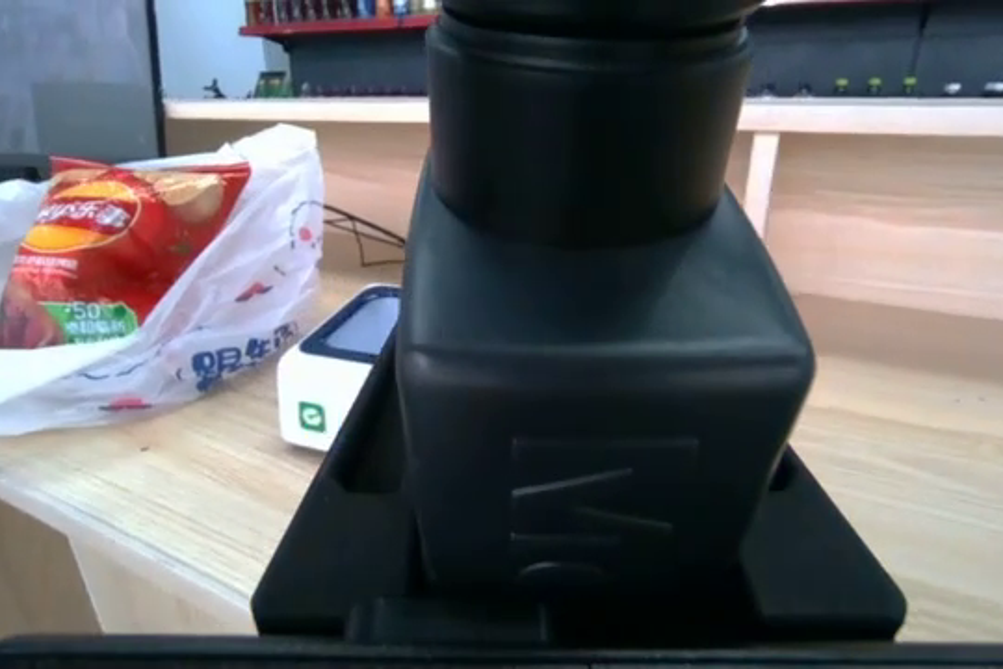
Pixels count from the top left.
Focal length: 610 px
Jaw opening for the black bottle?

3.8 cm

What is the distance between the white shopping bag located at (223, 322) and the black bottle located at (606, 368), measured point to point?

42.0 cm

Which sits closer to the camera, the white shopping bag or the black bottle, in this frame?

the black bottle

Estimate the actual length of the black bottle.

6.0 cm

